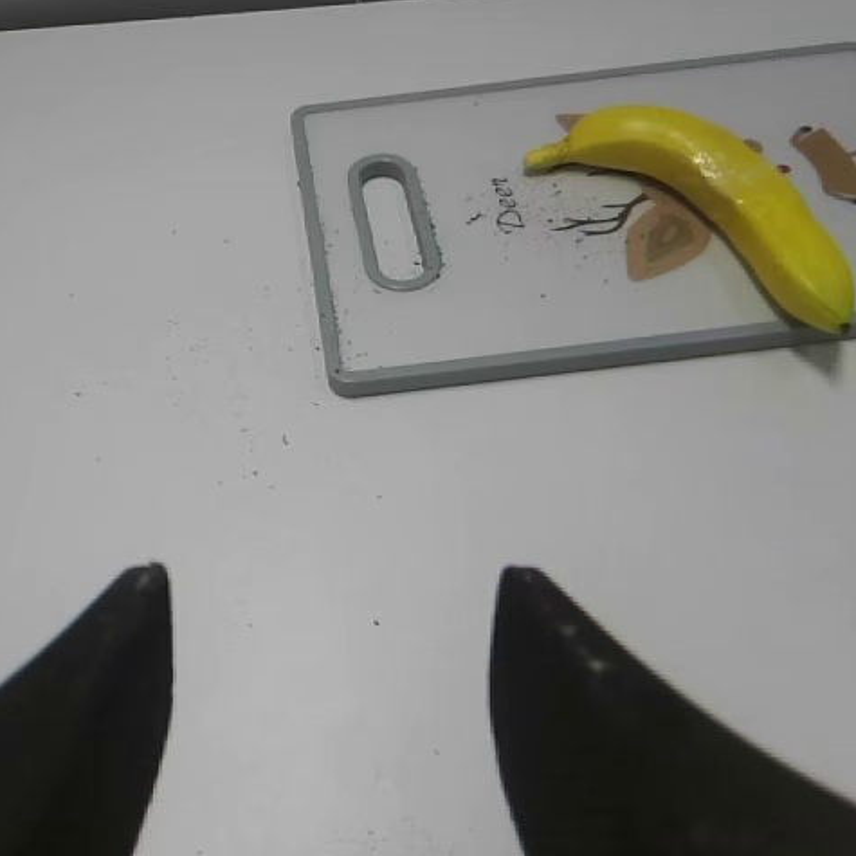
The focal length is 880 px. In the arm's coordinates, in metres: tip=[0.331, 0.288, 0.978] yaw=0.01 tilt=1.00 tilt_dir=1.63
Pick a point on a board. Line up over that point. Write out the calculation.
Board: pixel (336, 244)
Where the gripper would land: below the image
Error right in the image: about -0.009 m
Error up in the image: about 0.303 m
Image right, in the arm's axes = (cos(yaw), sin(yaw)) = (cos(0.01), sin(0.01)) = (1.000, 0.010)
Image up, in the arm's axes = (-sin(yaw), cos(yaw)) = (-0.010, 1.000)
Move = error right * image right + error up * image up = -0.009 * (1.000, 0.010) + 0.303 * (-0.010, 1.000) = (-0.012, 0.303) m
Target = tip + move = (0.331, 0.288) + (-0.012, 0.303) = (0.319, 0.591) m
Length of the move = sqrt((-0.012)^2 + 0.303^2) = 0.303 m
Lined up before moving (within 0.02 m)? 0.303 >= 0.02, so no
